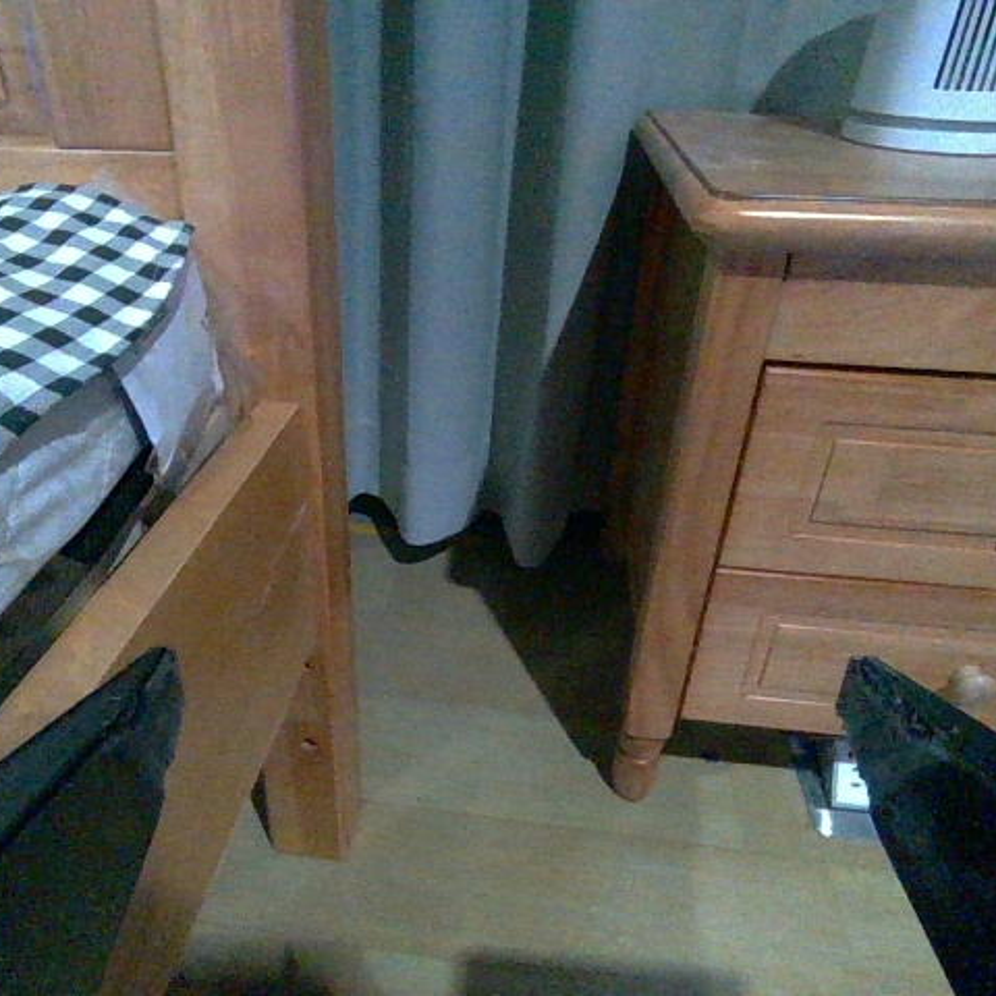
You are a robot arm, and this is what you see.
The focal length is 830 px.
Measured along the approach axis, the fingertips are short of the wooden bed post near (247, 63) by 314 mm.
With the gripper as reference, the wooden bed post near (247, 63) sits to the left.
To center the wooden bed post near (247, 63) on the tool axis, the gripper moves 86 mm left and 59 mm up.
